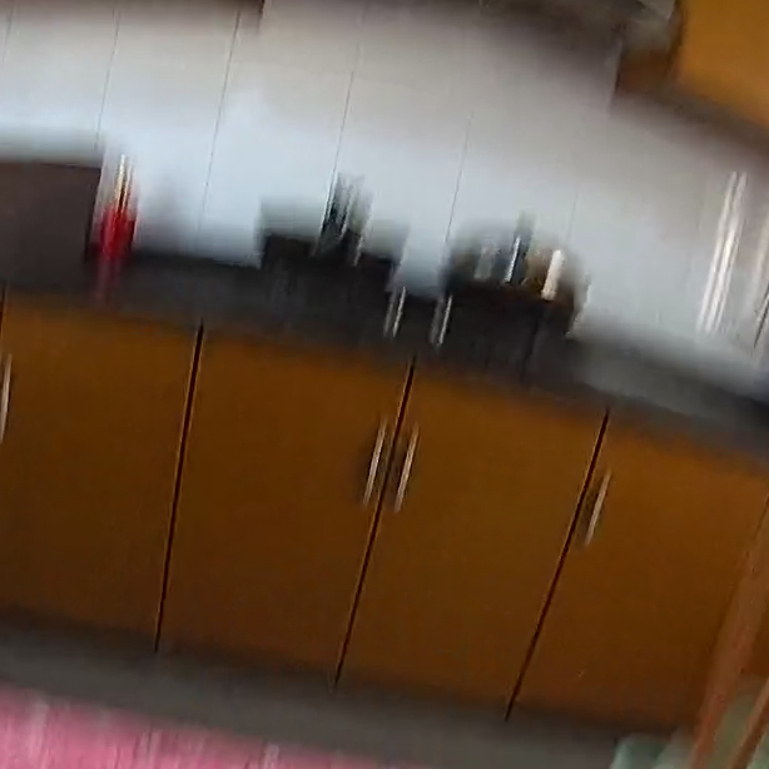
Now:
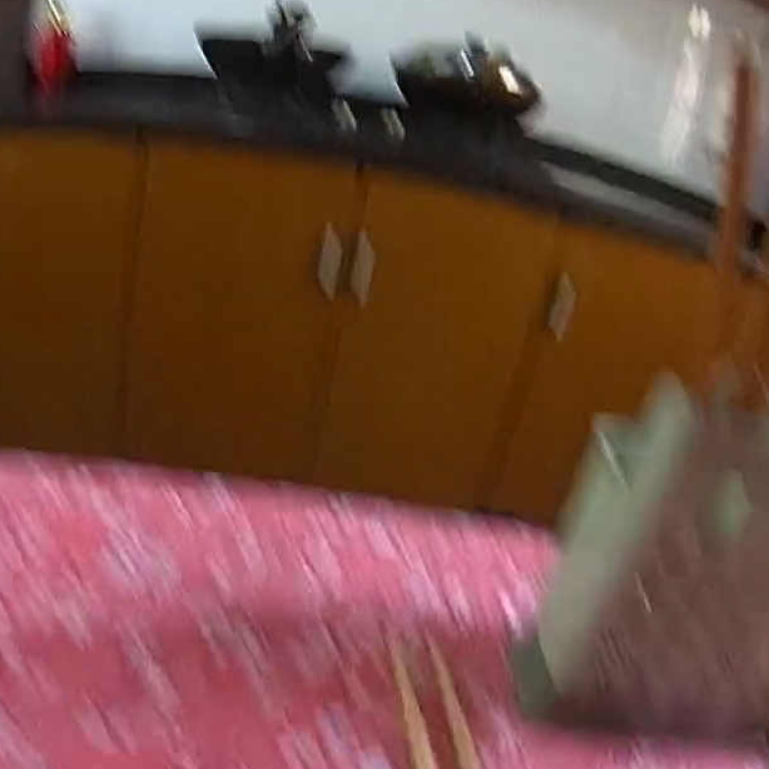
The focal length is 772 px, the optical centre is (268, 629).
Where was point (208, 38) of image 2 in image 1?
[267, 232]
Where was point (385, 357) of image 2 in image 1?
[421, 558]
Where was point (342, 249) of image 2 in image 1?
[381, 453]
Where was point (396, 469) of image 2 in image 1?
[426, 666]
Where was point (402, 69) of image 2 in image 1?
[448, 271]
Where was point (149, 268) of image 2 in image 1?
[198, 460]
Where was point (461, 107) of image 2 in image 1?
[504, 304]
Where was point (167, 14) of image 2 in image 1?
[228, 185]
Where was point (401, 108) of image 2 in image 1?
[446, 303]
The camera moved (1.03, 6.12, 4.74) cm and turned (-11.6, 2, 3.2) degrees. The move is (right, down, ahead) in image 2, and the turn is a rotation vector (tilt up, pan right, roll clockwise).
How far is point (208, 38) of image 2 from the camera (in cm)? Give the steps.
Match in image 1: (267, 232)
Lens distortion: too large to triangulate
Depth ≈ 113.5 cm
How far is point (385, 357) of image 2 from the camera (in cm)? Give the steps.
Match in image 1: (421, 558)
Lens distortion: too large to triangulate
Depth ≈ 133.6 cm
